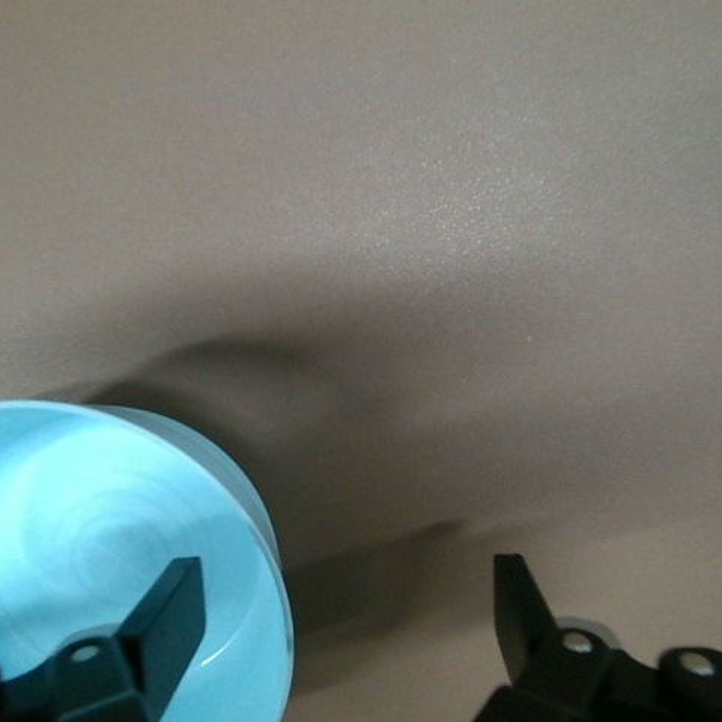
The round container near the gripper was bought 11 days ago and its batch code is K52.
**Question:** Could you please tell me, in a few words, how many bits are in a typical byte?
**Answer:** Eight bits.

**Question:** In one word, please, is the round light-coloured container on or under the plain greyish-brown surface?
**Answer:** On

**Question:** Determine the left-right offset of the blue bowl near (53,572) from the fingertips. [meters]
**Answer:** 0.095 m to the left

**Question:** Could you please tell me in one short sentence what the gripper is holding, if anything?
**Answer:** The gripper does not appear to be holding anything.

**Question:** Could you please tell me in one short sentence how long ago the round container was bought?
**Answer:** The round container was bought 11 days ago.

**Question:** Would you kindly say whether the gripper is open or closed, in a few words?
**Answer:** It is open.

